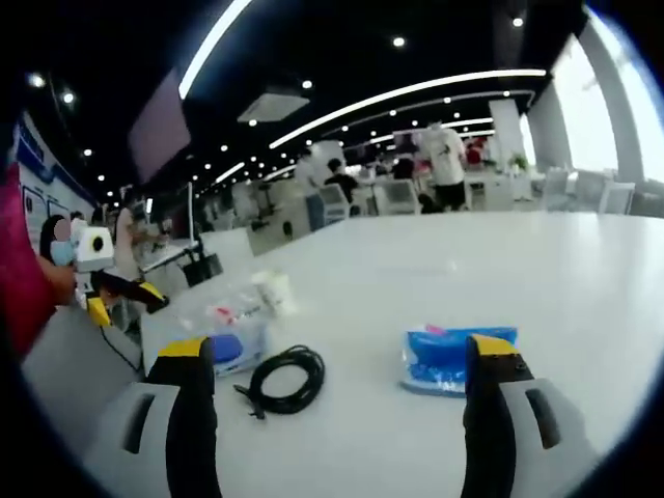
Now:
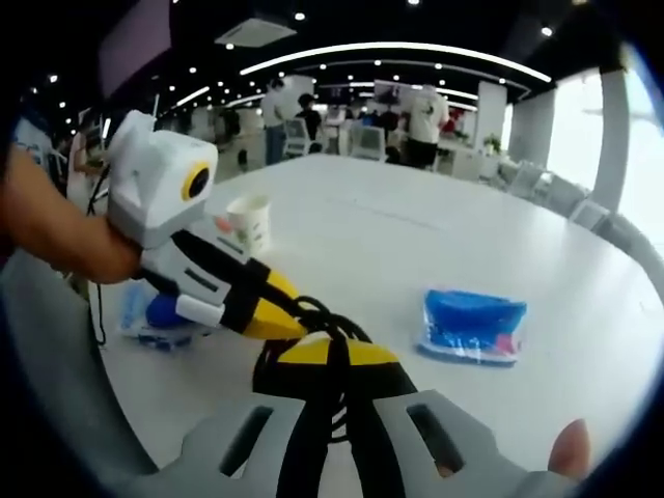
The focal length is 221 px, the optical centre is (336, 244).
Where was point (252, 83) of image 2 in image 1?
[284, 155]
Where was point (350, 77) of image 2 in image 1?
[373, 133]
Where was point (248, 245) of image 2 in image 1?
[272, 308]
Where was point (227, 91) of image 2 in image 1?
[262, 165]
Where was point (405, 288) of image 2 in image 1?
[402, 333]
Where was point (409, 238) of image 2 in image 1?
[417, 286]
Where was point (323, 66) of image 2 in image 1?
[345, 128]
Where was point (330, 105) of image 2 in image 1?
[363, 165]
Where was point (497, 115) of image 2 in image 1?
[514, 131]
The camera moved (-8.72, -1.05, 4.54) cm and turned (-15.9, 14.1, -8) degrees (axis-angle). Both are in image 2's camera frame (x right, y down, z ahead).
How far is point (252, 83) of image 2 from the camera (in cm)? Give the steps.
Same point in image 1: (284, 155)
Lens distortion: too large to triangulate
Estimated depth: about 396.8 cm
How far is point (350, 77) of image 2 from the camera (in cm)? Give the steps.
Same point in image 1: (373, 133)
Lens distortion: too large to triangulate
Estimated depth: about 417.7 cm
